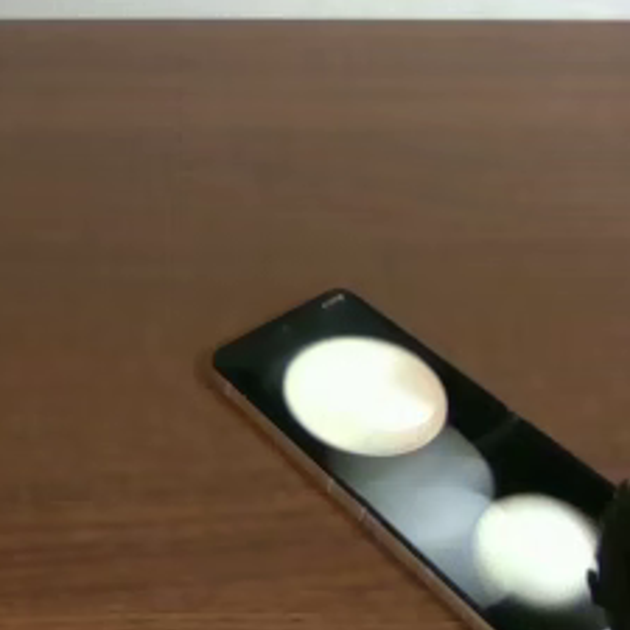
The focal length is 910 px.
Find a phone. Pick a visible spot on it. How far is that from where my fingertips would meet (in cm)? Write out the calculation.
Where the fingertips would meet: at (185, 522), depth ≈ 9.5 cm
Phone: at (469, 494), depth ≈ 28.7 cm
Forward = object depth − fingertip depth = 28.7 − 9.5 = 19.2 cm
Right of the fingertips ≈ 8.8 cm
Down from the fingertips ≈ 5.9 cm
Straight-line distance = √(forward² + right² + down²) = √(19.2² + 8.8² + 5.9²) = 21.9 cm
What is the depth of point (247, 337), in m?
0.345
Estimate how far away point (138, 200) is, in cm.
43.3
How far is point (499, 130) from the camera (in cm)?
49.3
